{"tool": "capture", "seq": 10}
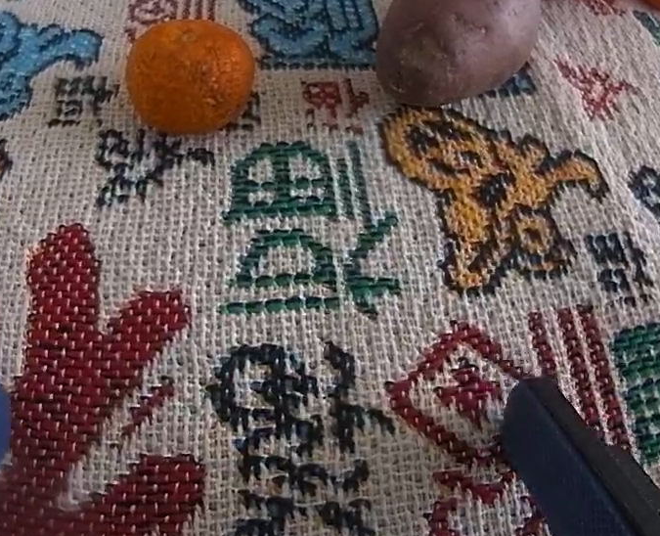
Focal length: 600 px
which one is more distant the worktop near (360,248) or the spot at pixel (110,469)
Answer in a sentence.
The worktop near (360,248) is the farther one.

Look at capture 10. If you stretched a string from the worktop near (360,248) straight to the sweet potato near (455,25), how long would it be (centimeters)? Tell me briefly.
Looks like 5.7cm.

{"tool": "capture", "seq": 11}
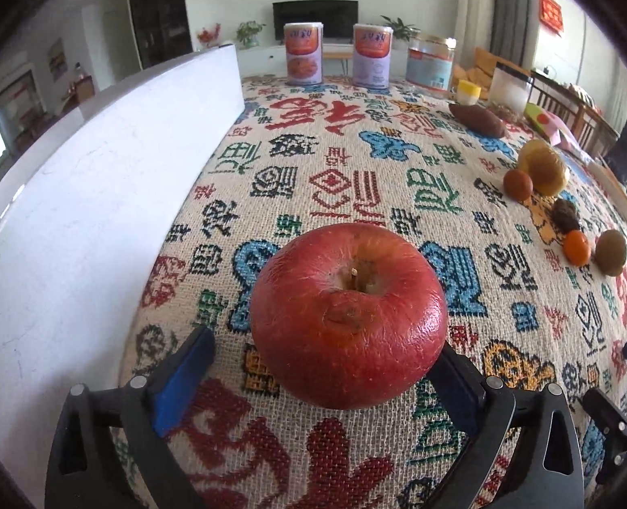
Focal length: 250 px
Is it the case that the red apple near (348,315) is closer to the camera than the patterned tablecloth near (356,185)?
Yep

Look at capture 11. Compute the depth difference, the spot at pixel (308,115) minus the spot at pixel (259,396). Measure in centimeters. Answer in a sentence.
It's 16.9cm farther away.

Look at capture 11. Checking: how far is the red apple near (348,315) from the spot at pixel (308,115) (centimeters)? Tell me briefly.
About 27.2cm.

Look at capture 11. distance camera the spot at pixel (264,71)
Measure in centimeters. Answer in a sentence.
It's about 209.4cm away.

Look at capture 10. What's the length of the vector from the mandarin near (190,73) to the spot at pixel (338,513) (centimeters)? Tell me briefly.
Approximately 10.1cm.

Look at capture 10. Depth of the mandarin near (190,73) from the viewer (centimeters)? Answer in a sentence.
It's 13.2cm away.

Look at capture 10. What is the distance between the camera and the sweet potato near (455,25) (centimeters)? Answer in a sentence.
The camera is 13.3cm from the sweet potato near (455,25).

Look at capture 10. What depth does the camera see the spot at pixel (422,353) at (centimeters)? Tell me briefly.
Approximately 12.5cm.

